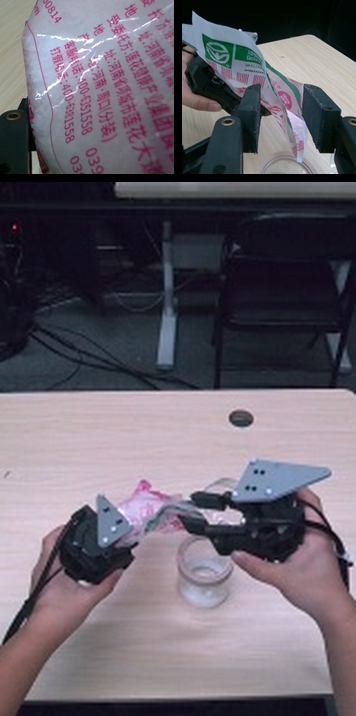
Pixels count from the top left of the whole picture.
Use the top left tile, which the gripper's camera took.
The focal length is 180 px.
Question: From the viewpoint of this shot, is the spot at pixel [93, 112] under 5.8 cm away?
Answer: no

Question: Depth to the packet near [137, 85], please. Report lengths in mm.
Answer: About 75 mm from the camera.

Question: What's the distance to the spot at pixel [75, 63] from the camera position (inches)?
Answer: Depth: 3.5 in.

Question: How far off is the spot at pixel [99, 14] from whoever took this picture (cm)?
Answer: Maybe 9.1 cm.

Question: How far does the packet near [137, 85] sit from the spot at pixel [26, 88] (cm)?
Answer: I get 19.4 cm.

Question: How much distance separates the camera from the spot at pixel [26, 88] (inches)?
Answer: 9.3 in or so.

